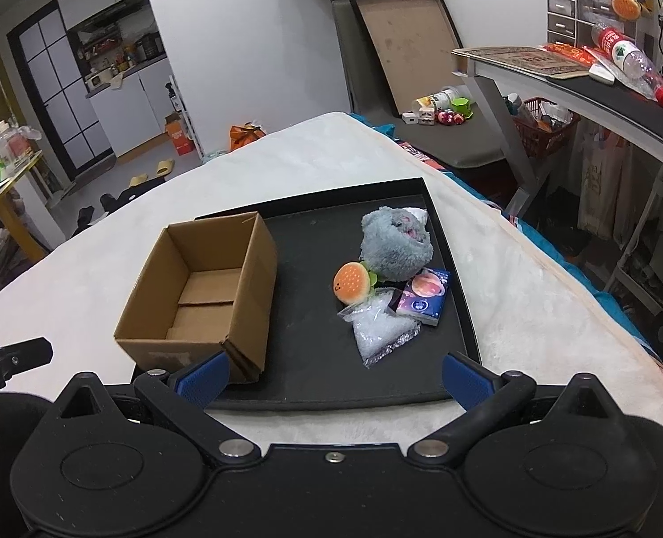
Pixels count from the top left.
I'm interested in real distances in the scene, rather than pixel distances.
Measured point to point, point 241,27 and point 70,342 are 143.5 cm apart.
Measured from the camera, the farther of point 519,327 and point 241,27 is point 241,27.
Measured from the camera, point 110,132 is 199.6 cm away.
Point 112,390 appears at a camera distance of 7.5 cm.
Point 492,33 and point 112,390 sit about 103.2 cm from each other.
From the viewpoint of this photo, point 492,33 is 66.3 cm away.
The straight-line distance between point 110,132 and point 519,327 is 278.2 cm.
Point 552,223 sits 64.4 cm from the camera.
